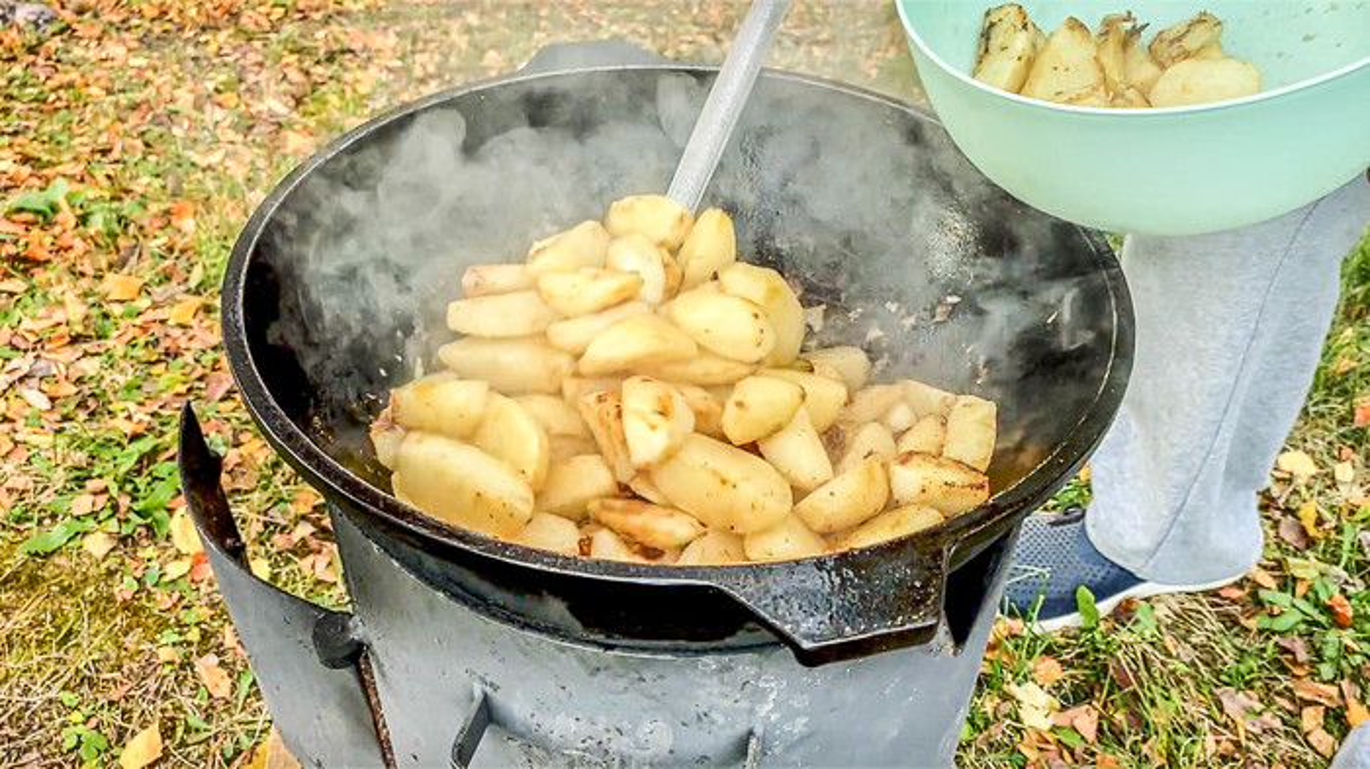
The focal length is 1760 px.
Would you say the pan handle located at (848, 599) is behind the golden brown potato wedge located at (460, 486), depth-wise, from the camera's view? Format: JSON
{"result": false}
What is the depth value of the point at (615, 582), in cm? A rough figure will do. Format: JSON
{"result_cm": 78}
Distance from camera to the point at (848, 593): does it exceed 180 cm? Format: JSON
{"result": false}
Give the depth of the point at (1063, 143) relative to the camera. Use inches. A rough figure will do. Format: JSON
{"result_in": 33}
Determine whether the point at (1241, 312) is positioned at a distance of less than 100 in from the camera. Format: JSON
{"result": true}
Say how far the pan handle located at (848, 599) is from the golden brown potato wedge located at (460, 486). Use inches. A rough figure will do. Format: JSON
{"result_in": 9}
